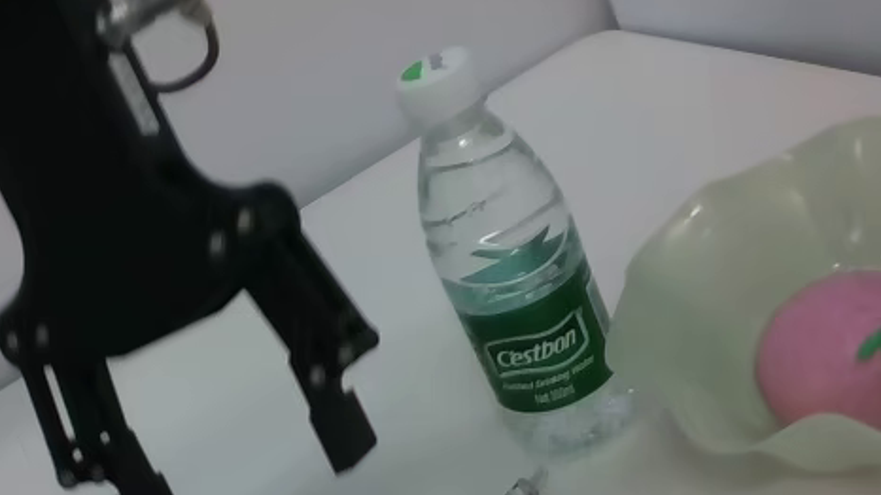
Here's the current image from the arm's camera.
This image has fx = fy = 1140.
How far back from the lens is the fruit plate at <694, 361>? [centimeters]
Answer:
47.0 centimeters
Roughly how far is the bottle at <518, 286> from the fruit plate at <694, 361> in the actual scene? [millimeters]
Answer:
81 millimeters
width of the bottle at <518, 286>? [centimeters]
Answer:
5.7 centimeters
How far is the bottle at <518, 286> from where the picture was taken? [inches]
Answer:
18.0 inches
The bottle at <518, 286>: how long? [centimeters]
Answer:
17.8 centimeters
